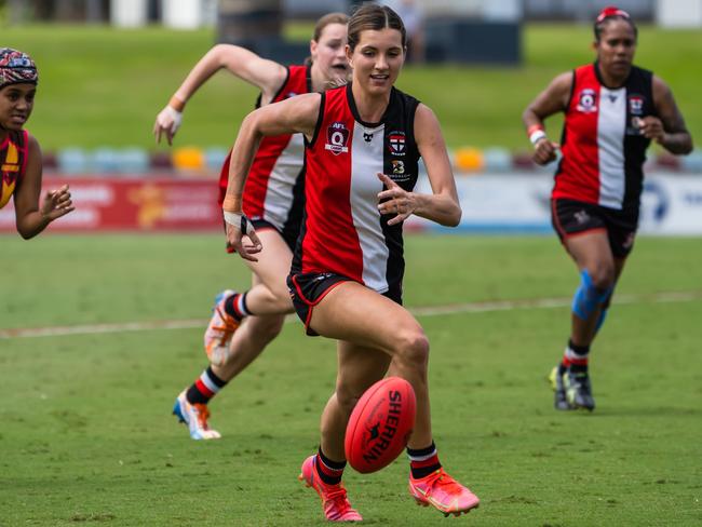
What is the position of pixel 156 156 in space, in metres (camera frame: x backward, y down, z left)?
(-44.75, -1.63, 2.95)

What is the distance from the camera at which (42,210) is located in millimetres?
14258

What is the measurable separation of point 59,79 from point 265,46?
20.6 m

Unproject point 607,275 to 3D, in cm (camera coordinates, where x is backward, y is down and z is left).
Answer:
(-1884, 8, -164)

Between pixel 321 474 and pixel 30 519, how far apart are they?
129 cm

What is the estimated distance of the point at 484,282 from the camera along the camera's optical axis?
107 ft

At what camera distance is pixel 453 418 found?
18.0 meters

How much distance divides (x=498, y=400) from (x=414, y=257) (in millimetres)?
18479

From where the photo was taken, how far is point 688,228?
1687 inches

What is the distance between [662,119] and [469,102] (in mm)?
46407

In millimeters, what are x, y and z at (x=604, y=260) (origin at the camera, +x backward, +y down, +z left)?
(-18844, -17, -1615)

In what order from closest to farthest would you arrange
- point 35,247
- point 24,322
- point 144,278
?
point 24,322 < point 144,278 < point 35,247

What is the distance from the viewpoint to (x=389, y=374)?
12.2 metres

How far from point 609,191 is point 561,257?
1833 cm

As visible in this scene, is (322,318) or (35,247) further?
(35,247)

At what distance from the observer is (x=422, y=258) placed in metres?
37.5

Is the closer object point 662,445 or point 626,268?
point 662,445

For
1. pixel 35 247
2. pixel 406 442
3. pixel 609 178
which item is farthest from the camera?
pixel 35 247

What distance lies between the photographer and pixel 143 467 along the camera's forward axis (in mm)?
14992

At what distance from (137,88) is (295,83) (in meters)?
54.2

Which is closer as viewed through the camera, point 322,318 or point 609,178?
point 322,318

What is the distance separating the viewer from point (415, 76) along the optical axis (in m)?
68.1

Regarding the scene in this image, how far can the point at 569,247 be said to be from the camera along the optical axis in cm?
1923
